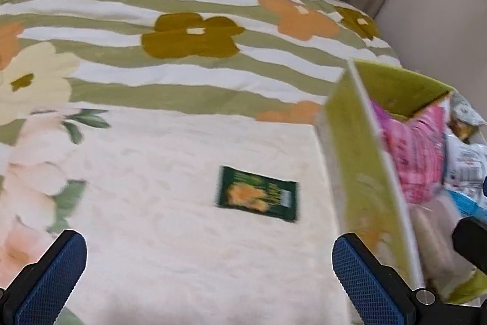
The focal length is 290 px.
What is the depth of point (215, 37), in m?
0.783
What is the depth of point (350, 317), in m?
0.282
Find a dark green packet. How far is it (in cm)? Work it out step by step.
Location: (254, 193)
Edge pixels: (219, 185), (297, 202)
Span in the image = √((297 − 219)² + (202 − 185)²) = 80 px
True span ≈ 10.0 cm
Depth = focal length × true span ÷ span in the image = 290 × 10.0 ÷ 80 = 36.2 cm
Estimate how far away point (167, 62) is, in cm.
70.3
